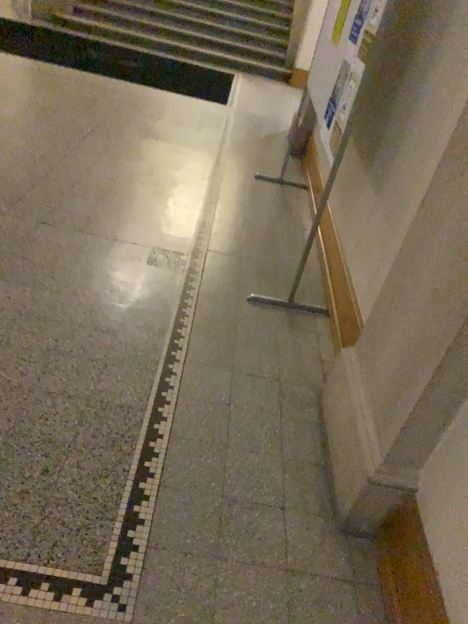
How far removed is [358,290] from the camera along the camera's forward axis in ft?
8.01

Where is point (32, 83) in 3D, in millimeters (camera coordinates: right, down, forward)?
(-1937, -2138, 4957)

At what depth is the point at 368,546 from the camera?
156 cm

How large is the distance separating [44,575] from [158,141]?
3.58 m

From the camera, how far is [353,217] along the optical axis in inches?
110

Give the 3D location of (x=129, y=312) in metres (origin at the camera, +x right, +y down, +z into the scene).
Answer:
(-0.46, 0.03, 2.27)

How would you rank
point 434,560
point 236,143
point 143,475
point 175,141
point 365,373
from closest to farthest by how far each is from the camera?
point 434,560 < point 143,475 < point 365,373 < point 175,141 < point 236,143

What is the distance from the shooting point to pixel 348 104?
222cm

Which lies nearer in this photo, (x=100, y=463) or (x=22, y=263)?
(x=100, y=463)

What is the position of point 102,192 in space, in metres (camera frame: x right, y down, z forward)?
(-0.82, -0.70, 3.22)

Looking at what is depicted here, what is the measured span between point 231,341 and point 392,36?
176 centimetres

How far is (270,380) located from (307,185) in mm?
2303

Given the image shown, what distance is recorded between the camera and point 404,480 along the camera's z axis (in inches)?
58.0

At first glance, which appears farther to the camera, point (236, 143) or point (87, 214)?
point (236, 143)

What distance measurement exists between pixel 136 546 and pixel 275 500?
46 cm

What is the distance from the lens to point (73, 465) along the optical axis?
1574 millimetres

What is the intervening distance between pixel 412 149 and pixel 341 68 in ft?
3.08

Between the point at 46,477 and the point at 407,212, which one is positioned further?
the point at 407,212

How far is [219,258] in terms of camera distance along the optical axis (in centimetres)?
285

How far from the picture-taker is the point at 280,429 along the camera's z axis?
6.19ft

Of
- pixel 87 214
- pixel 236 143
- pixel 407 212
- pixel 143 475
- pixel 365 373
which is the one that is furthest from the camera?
pixel 236 143

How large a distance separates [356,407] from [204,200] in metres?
2.13

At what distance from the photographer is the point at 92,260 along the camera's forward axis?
2.55 metres
